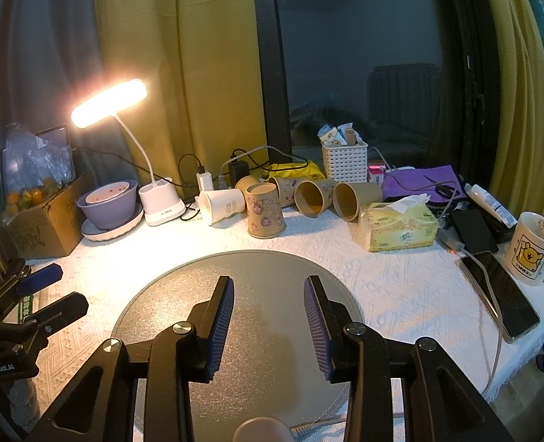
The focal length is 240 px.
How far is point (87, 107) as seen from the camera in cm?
30.7

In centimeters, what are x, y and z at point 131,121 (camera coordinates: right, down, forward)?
(-33.1, -23.3, 46.9)

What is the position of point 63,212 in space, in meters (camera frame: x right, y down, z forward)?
(-0.474, -0.018, 0.403)

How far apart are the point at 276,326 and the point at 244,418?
0.115m

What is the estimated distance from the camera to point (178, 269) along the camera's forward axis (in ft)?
1.201

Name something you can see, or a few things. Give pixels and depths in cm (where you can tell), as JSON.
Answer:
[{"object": "mug", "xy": [534, 248]}, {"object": "tissue box", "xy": [398, 226], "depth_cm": 32.8}, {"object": "phone", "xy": [499, 288]}, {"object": "white basket", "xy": [344, 163], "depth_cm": 51.8}]

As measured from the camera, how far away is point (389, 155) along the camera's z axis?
0.803m

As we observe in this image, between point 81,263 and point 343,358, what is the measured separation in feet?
1.721

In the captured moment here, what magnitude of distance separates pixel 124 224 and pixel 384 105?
2.894 ft

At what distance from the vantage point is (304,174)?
21.58 inches

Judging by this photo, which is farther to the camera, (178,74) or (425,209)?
(178,74)

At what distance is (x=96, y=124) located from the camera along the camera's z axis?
46.3cm

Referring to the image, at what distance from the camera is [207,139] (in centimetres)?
53.7

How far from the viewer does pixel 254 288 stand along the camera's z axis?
31.8cm

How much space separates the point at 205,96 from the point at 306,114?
1.065 ft

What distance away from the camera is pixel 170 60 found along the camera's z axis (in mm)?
439

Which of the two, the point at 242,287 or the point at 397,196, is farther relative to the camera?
the point at 397,196

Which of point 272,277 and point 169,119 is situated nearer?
point 272,277
